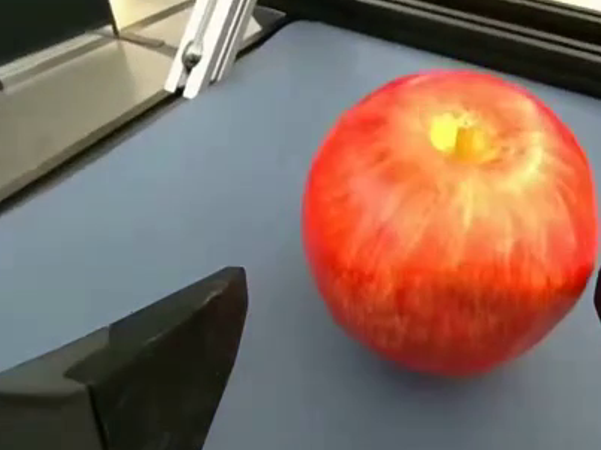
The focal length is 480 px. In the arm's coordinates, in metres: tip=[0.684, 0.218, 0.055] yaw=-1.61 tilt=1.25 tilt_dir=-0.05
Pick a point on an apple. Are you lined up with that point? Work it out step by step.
Apple: at (448, 215)
Going straight down, the gripper lands at: (419, 282)
Gap right in the picture: about 0.003 m
Gap up in the picture: about -0.004 m
Picture right, in the arm's axes = (cos(yaw), sin(yaw)) = (cos(-1.61), sin(-1.61)) = (-0.039, -0.999)
Picture up, in the arm's axes = (-sin(yaw), cos(yaw)) = (0.999, -0.039)
Move = gap right * picture right + gap up * picture up = 0.003 * (-0.039, -0.999) + (-0.004) * (0.999, -0.039) = (-0.004, -0.003) m
New position = tip + move = (0.684, 0.218) + (-0.004, -0.003) = (0.680, 0.215) m
Distance to move = sqrt((-0.004)^2 + (-0.003)^2) = 0.005 m
Lined up (within 0.02 m)? 0.005 < 0.02, so yes
